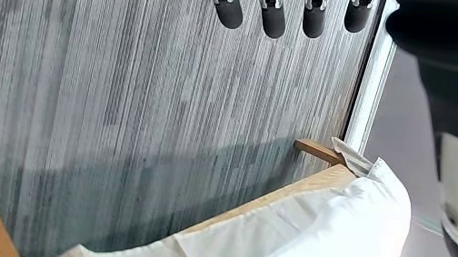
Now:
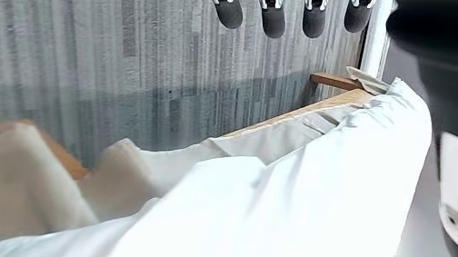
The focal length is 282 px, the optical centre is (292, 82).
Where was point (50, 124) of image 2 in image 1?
[7, 195]
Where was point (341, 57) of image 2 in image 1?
[327, 124]
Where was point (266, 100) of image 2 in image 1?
[245, 166]
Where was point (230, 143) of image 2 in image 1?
[195, 241]
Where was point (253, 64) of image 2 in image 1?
[238, 130]
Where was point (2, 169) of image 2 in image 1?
out of view
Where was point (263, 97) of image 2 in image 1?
[242, 164]
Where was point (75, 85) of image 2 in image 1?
[44, 154]
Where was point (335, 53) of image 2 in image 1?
[322, 120]
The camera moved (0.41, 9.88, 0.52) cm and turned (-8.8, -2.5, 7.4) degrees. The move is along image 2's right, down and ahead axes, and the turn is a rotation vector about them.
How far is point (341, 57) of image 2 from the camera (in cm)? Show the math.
Same point in image 1: (327, 124)
Lens distortion: small
Without the rotation = (327, 124) rotated by (8.8, 2.5, -7.4) degrees = (341, 75)
Shift in y = 75 - 57 = 18 px
Pixels from centre = 75 - 82 = -7 px
Depth = (focal length · move down - pixels from centre · move ahead) / shift = (282 · 9.88 - (-7) · 0.52) / 18 = (2786.16 - (-3.64)) / 18 = 2789.8 / 18 = 155.0 cm
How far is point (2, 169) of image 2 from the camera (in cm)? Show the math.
Same point in image 1: out of view, so can't triangulate
Depth by eye ≈ 28.1 cm
